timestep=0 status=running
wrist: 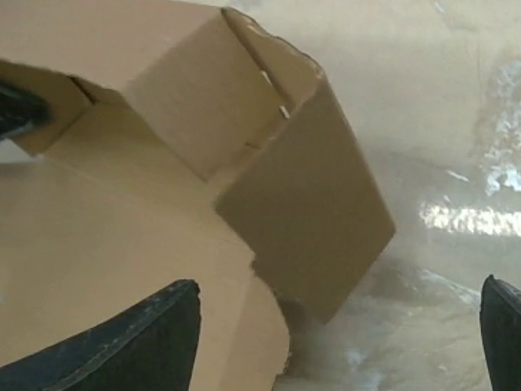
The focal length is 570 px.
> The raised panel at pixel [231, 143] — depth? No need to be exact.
~20 centimeters.
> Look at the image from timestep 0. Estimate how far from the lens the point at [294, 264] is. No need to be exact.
~21 centimeters.
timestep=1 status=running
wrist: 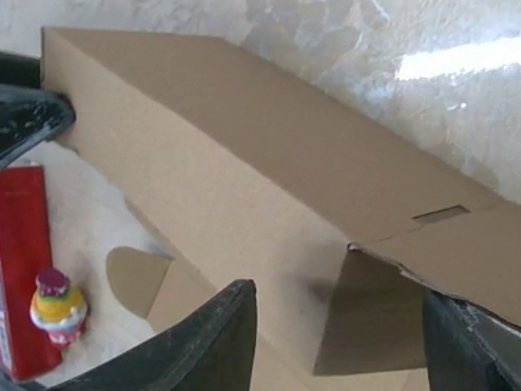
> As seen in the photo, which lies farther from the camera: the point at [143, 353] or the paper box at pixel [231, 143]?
The paper box at pixel [231, 143].
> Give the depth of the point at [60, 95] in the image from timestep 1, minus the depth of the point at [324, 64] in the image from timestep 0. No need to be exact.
-9 centimeters.
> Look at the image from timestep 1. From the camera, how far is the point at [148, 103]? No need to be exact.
~20 centimeters.
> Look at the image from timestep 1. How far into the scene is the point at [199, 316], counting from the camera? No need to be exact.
~12 centimeters.
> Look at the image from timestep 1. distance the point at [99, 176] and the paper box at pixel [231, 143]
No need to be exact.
~27 centimeters.
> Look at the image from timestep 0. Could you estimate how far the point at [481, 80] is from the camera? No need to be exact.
~30 centimeters.
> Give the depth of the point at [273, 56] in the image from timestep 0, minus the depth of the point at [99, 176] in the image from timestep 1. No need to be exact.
-24 centimeters.
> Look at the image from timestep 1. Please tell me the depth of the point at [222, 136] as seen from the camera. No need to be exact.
~18 centimeters.
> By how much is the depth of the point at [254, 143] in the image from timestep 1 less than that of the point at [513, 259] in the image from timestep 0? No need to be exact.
9 centimeters.
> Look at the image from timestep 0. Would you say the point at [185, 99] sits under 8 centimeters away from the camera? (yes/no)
No.
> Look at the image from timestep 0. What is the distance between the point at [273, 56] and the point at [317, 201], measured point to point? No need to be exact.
~5 centimeters.
